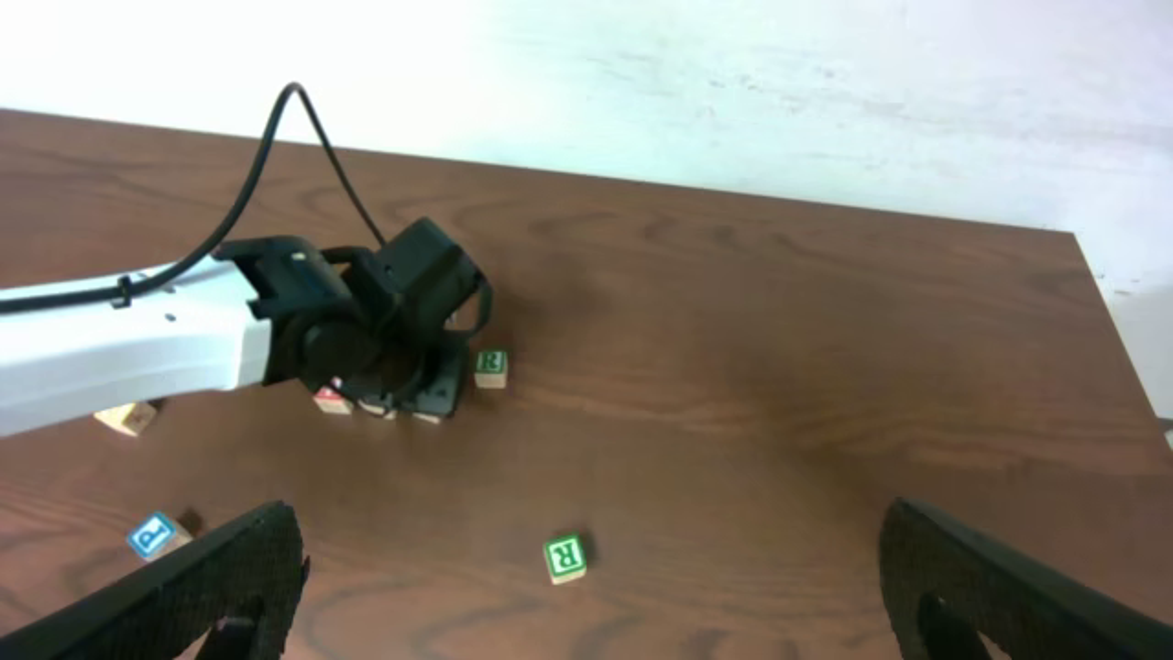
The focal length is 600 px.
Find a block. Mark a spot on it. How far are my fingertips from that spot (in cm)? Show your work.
Where the fingertips would meet: at (579, 545), depth ≈ 9.5 cm
Block: at (563, 549), depth ≈ 50.5 cm
Ahead = object depth - fingertip depth = 50.5 - 9.5 = 41.0 cm
Right of the fingertips ≈ -1.5 cm
Down from the fingertips ≈ 15.4 cm
Total distance = sqrt(ahead^2 + right^2 + down^2) = sqrt(41.0^2 + (-1.5)^2 + 15.4^2) = 43.8 cm
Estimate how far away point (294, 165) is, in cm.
80.8
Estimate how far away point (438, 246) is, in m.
0.41
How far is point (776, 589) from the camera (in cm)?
51.9
